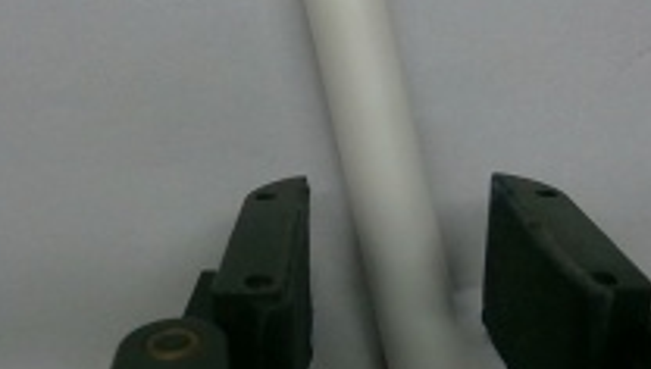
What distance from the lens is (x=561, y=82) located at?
12.0 cm

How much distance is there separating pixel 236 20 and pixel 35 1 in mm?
33

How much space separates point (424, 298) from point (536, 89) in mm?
43

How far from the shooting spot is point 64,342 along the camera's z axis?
112mm

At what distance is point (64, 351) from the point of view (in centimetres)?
11.2

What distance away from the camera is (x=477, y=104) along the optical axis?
11.9 cm

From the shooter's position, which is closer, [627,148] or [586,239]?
[586,239]

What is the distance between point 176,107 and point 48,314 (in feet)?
0.131

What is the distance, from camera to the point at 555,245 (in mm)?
74

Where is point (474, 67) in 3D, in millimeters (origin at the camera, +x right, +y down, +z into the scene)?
(26, -21, 119)

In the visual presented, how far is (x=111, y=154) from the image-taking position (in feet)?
0.374

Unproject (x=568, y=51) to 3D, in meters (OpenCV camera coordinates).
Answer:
(0.044, -0.024, 0.121)

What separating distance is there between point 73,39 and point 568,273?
8.8 cm

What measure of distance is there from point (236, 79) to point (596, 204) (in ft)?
0.220

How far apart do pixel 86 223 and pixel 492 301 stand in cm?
6.6

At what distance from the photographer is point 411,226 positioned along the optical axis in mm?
109

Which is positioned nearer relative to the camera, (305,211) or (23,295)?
(305,211)

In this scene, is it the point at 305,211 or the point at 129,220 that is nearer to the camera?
the point at 305,211

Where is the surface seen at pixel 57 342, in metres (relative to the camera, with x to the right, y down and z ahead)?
(-0.044, 0.026, 0.112)

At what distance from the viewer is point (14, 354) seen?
0.111 m

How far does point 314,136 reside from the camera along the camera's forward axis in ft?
0.383
